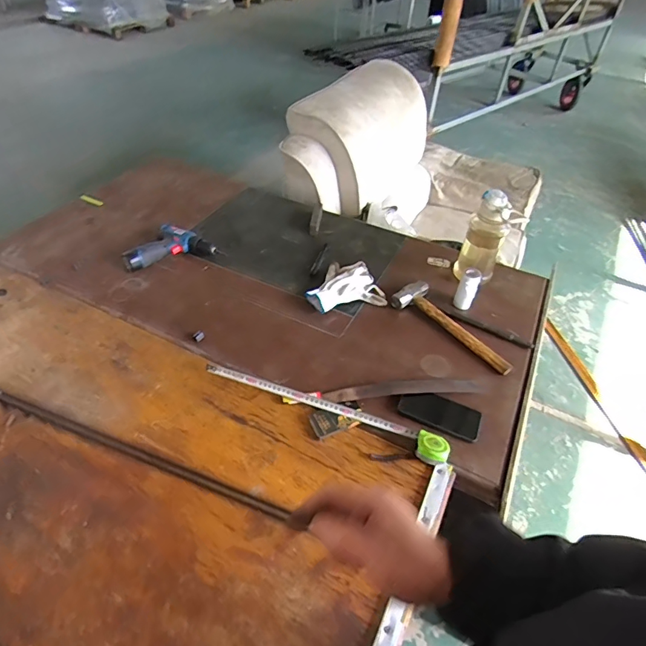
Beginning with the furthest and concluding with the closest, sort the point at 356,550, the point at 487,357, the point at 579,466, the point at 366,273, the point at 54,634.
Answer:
the point at 579,466
the point at 366,273
the point at 487,357
the point at 54,634
the point at 356,550

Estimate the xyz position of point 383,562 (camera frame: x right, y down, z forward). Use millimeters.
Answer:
(49, 192, 359)

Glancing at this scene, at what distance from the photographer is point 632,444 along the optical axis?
68.93 inches

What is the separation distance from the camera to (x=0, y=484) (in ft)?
2.446

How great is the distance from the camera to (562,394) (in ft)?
6.208

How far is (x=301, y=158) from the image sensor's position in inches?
61.25

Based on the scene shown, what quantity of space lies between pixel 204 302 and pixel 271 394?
12.80 inches

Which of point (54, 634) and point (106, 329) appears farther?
point (106, 329)

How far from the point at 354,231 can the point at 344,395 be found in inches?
24.34

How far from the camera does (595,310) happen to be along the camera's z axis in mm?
2301

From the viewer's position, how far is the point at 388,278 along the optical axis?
1.313 metres

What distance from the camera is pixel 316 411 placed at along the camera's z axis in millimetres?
866

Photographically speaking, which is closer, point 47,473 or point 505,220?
point 47,473

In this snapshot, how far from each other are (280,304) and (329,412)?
0.342 metres

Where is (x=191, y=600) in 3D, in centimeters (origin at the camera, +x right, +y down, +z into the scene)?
(-19.0, 40.1, 64.6)

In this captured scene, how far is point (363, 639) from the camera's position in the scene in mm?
621

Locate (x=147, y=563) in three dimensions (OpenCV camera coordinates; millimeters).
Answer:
(-265, 364, 677)

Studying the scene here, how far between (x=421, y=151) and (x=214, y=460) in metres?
1.862

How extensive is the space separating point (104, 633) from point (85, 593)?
0.214 ft

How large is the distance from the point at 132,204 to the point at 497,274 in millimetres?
1102

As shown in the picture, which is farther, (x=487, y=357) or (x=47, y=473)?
(x=487, y=357)

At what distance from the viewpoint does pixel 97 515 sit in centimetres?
71.9

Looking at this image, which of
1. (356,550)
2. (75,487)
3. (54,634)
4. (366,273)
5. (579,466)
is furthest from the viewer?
(579,466)
